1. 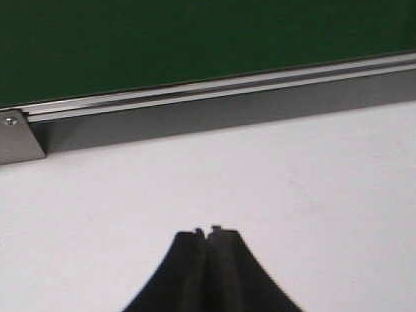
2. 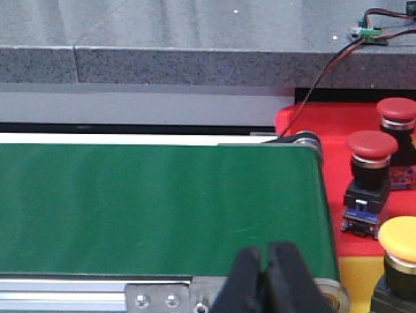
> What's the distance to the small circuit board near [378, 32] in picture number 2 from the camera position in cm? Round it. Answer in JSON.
{"value_cm": 55}
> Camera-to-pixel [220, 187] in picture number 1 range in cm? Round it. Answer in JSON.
{"value_cm": 37}
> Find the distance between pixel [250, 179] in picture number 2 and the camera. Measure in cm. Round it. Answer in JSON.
{"value_cm": 38}
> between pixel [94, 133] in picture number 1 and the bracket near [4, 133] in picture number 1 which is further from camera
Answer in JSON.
{"value": "pixel [94, 133] in picture number 1"}
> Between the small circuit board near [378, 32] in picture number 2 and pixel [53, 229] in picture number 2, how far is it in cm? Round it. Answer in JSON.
{"value_cm": 37}
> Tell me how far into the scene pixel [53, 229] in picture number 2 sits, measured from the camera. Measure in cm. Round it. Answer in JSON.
{"value_cm": 34}
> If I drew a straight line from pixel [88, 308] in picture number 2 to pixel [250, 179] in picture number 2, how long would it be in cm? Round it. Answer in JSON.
{"value_cm": 13}
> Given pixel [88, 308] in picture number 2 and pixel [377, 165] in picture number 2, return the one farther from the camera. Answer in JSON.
{"value": "pixel [377, 165] in picture number 2"}
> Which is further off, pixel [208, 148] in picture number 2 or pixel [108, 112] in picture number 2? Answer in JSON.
{"value": "pixel [108, 112] in picture number 2"}
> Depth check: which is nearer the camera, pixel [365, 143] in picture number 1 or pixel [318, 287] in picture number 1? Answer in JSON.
{"value": "pixel [318, 287] in picture number 1"}
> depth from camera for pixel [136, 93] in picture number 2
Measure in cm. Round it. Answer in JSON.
{"value_cm": 60}
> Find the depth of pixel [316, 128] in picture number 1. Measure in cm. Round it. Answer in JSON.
{"value_cm": 40}
